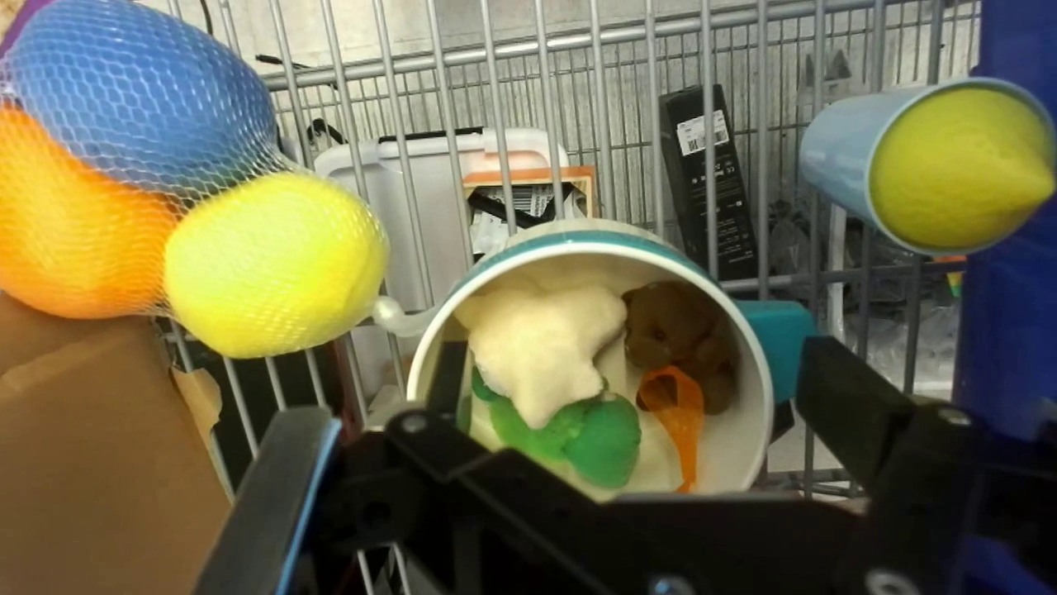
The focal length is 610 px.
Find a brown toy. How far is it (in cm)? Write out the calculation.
Location: (680, 335)
Edges: (624, 302), (737, 371)
Apparent size = √((737 - 624)² + (371 - 302)²) = 132 px
True size ≈ 5.0 cm
Depth = focal length · true size / apparent size = 610 · 5.0 / 132 = 23.1 cm
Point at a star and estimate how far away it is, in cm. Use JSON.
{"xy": [545, 348], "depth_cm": 22.7}
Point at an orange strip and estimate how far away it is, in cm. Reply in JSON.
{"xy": [682, 417], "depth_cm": 23.0}
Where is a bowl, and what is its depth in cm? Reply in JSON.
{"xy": [730, 448], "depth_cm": 21.5}
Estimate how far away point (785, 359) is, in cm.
19.8
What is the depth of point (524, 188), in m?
0.615
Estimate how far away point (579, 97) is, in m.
0.858
